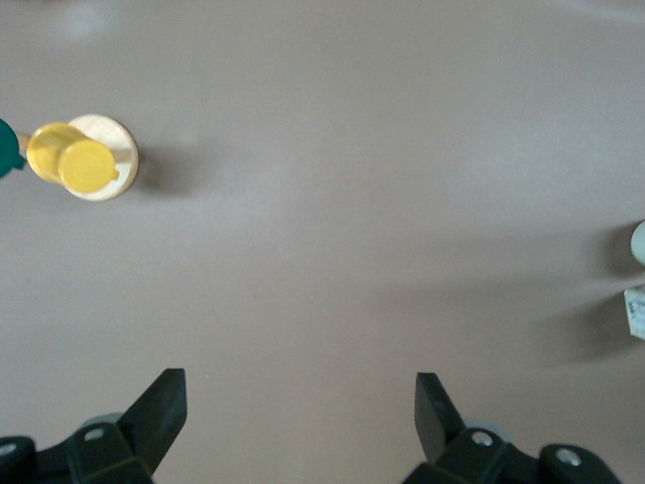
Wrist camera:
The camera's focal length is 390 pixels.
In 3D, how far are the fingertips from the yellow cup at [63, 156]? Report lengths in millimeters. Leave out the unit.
436
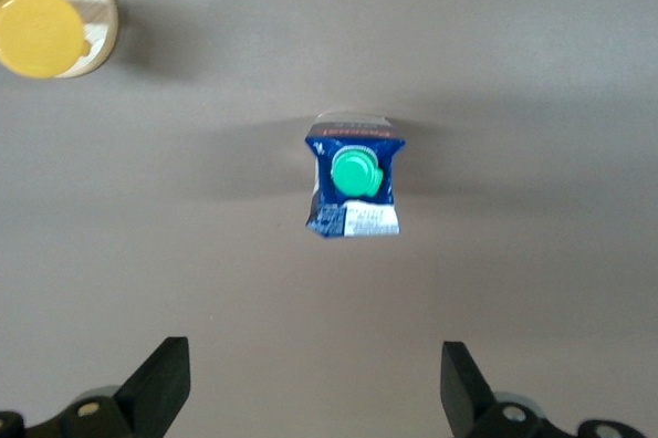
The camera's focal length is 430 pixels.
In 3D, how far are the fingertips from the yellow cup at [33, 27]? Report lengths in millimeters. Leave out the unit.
329
